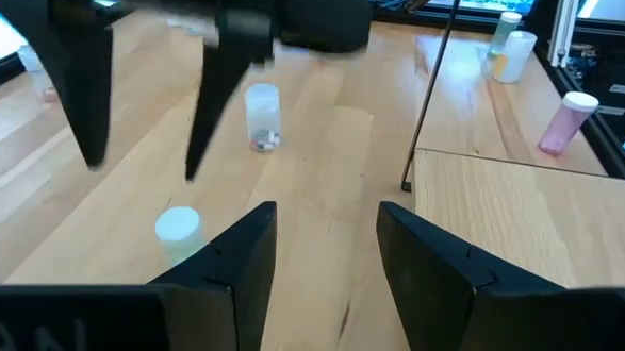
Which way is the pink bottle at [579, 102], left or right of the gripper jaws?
right
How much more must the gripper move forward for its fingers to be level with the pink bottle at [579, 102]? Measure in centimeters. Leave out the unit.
22.8
